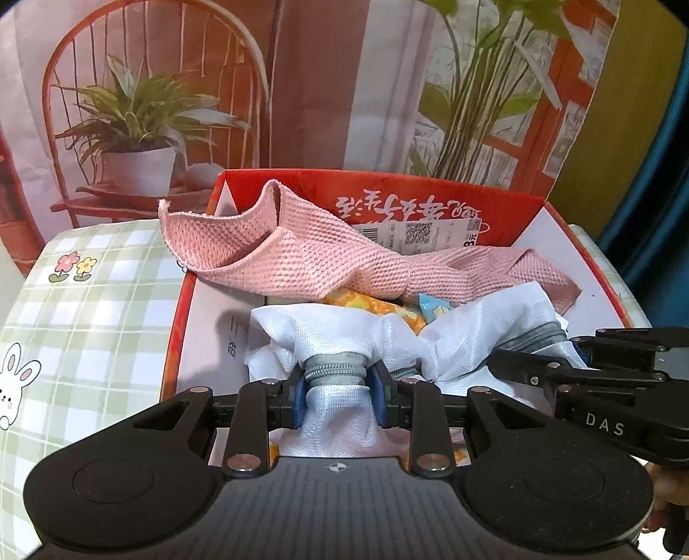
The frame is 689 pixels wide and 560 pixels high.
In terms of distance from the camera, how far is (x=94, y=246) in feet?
1.071

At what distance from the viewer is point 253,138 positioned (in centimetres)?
40.5

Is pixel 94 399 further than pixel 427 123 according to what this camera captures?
No

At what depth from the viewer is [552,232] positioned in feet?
0.819

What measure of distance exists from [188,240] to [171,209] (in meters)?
0.388

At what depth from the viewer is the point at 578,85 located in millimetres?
319

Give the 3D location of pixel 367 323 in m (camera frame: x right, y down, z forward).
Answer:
(0.014, 0.018, 0.149)

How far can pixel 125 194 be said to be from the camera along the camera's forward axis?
43.9 cm

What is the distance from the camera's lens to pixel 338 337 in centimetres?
13.9

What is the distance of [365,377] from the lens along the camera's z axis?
0.429 ft

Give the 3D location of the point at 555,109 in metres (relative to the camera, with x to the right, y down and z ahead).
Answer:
(0.339, -0.272, 0.359)

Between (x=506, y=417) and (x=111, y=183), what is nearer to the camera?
(x=506, y=417)

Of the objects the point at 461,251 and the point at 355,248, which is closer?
the point at 355,248

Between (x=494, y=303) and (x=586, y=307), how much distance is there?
115 mm

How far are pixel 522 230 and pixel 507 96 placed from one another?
23.4cm

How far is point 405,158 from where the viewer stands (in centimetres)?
44.1

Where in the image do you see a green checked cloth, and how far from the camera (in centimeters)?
(99,302), 27.1 centimeters

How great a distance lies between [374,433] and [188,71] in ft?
1.447
